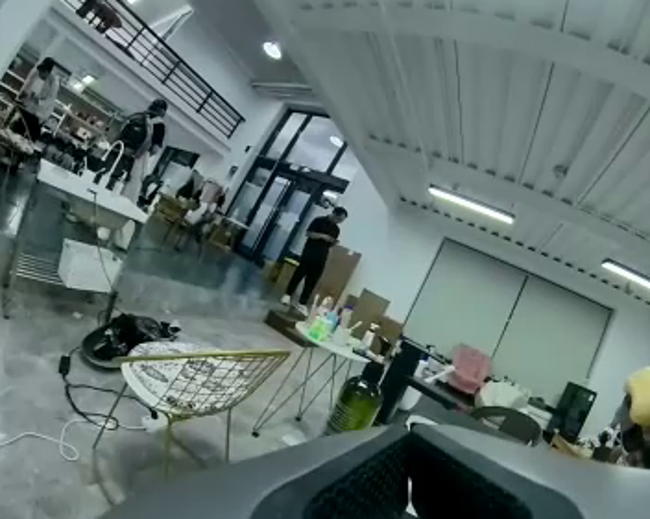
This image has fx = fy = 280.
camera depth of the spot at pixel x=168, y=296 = 2.50 meters
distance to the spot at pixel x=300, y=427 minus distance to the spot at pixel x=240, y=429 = 0.25 meters
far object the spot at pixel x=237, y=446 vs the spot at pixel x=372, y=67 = the spot at pixel x=372, y=67
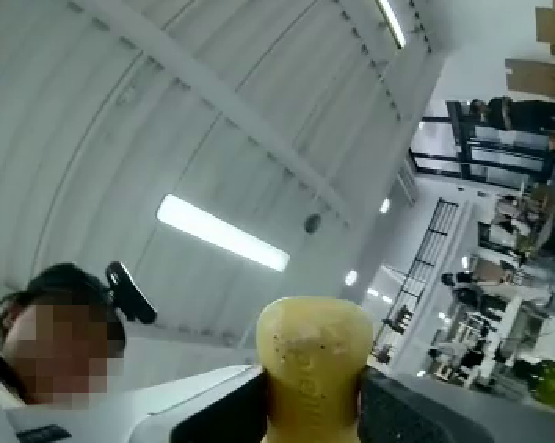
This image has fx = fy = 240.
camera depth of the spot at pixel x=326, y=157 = 2.59 meters
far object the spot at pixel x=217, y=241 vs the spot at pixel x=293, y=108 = the spot at pixel x=293, y=108
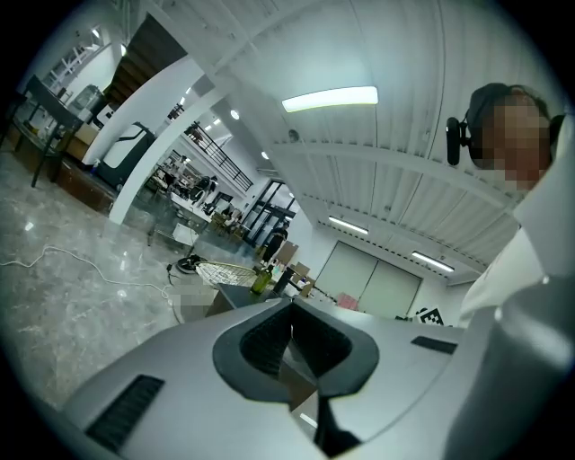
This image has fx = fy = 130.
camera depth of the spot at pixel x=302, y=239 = 5.67 meters
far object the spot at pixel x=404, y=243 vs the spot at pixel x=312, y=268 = the spot at pixel x=312, y=268
